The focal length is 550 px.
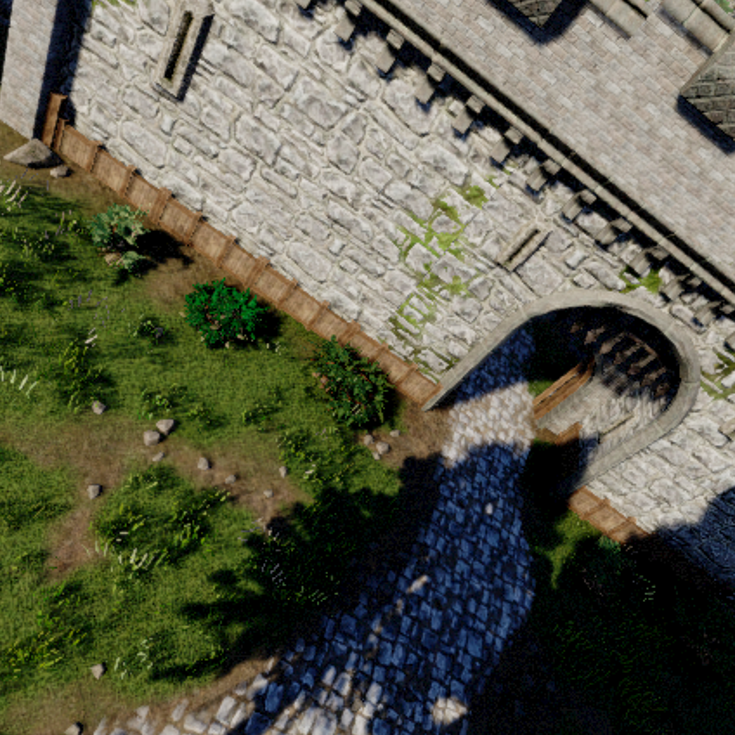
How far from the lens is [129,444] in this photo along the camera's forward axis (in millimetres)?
11828

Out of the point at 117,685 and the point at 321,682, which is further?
the point at 321,682

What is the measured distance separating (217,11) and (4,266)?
23.1 feet

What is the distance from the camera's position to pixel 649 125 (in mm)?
9479

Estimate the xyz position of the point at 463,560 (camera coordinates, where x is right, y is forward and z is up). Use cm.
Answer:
(247, 1417, -471)

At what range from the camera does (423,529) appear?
46.3 ft

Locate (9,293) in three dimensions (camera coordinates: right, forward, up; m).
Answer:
(-7.31, 12.28, 1.61)

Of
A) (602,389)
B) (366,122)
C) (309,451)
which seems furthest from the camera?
(602,389)

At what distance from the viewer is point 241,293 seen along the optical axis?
1452cm

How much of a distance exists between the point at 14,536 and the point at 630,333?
13.4 meters

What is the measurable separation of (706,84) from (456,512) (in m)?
11.3

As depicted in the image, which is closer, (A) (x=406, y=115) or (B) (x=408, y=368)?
(A) (x=406, y=115)

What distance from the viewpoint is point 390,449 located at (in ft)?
49.3

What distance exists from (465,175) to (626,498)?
10.8 m

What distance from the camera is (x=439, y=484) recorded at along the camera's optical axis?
15.2 m

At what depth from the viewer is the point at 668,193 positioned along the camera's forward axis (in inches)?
398

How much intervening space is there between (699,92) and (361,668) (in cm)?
1239

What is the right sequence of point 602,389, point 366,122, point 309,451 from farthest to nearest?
point 602,389
point 309,451
point 366,122

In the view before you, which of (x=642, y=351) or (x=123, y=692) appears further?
(x=642, y=351)

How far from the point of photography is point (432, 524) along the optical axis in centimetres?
1433

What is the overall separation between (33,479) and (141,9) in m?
9.86

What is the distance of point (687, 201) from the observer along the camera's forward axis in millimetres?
10087

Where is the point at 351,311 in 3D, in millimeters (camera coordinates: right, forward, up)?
(-382, 15324, 1610)
